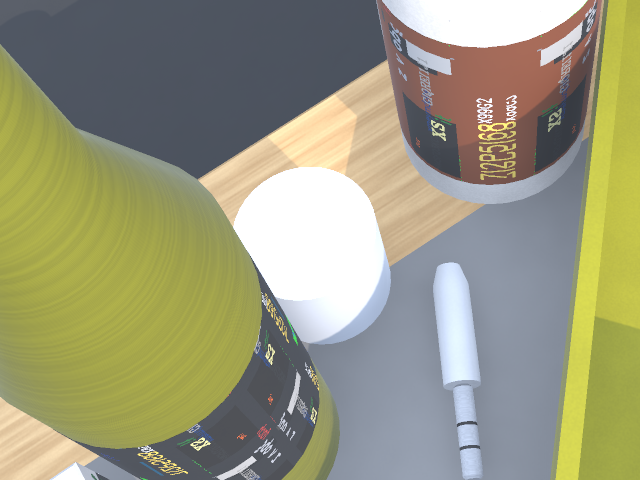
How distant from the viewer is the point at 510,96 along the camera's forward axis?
28.6 centimetres

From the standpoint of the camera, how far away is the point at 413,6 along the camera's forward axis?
0.852 ft

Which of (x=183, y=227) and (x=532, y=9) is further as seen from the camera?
(x=532, y=9)

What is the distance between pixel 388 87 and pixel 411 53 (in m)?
0.094

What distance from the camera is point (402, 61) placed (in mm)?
293

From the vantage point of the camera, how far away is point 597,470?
0.304 metres

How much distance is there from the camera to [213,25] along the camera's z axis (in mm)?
820

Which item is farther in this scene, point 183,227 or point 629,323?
point 629,323

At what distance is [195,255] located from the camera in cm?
19.0

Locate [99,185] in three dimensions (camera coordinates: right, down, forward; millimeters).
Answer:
(-37, -9, 169)

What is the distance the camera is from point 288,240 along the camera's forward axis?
1.015ft

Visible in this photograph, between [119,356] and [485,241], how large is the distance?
0.188m

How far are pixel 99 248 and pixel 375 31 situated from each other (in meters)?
0.813

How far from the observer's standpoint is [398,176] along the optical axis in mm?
360

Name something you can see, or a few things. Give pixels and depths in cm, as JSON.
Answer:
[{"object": "cylinder", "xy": [317, 251], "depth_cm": 30.6}]

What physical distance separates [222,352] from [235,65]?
69.9 centimetres

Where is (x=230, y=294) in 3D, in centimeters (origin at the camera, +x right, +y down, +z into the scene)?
(-1.8, 1.1, 19.9)

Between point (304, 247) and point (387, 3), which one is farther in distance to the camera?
point (304, 247)
